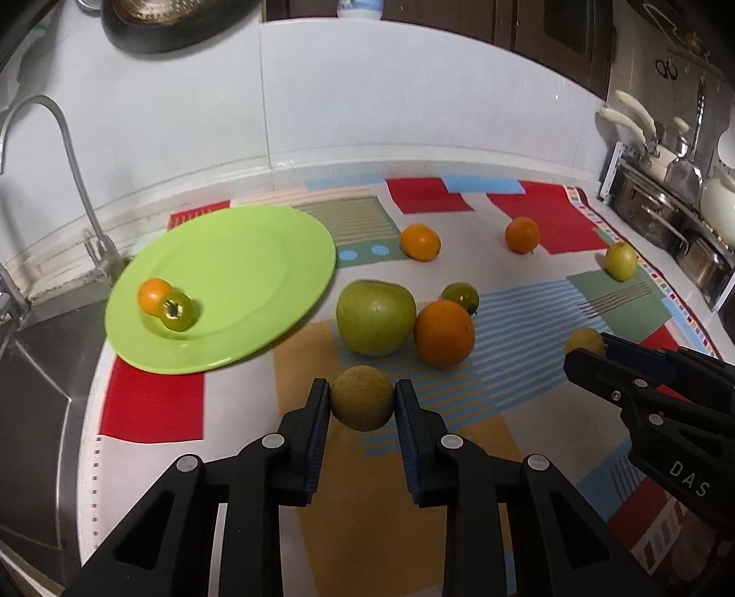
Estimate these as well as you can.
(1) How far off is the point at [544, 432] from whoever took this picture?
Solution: ~14.4 centimeters
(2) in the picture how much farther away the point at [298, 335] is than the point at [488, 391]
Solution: ~2.7 centimeters
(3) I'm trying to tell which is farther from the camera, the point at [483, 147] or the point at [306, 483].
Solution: the point at [483, 147]
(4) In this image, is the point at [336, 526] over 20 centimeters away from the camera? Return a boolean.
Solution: false
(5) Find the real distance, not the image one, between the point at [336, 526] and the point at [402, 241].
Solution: ~22.9 centimeters
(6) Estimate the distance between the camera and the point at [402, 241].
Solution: ~26.2 centimeters
